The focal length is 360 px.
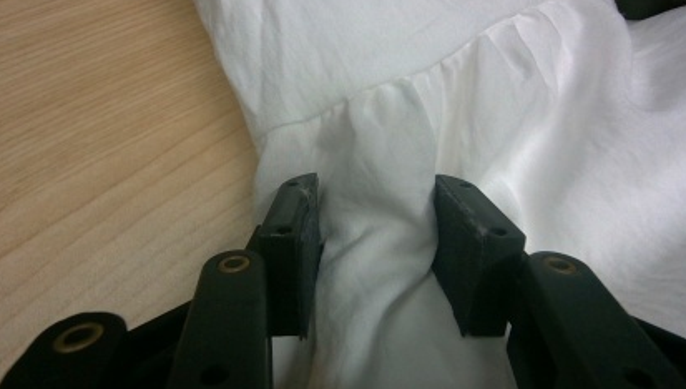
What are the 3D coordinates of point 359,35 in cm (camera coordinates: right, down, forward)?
(0.7, -6.7, 15.1)

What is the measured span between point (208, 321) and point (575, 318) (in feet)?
0.19

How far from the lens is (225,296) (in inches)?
2.46

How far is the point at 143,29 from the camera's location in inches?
5.58

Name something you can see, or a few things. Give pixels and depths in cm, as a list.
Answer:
- white cloth (490, 103): 15.7 cm

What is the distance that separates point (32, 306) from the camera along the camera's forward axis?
0.326 feet

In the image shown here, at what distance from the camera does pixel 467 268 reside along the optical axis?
0.08 metres

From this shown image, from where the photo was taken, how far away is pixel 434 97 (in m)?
0.15

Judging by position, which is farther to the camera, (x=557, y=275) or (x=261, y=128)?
(x=261, y=128)

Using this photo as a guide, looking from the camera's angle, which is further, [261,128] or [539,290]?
[261,128]

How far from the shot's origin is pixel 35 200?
0.11 m

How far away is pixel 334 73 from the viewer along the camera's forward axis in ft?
0.46

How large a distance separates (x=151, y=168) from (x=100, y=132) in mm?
24

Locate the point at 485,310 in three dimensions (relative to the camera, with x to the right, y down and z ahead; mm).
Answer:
(32, 26, 81)

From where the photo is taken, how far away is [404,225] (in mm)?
111

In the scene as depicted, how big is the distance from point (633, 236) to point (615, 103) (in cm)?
7.1

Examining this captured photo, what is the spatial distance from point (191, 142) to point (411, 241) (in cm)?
8.1

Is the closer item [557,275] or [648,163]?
[557,275]
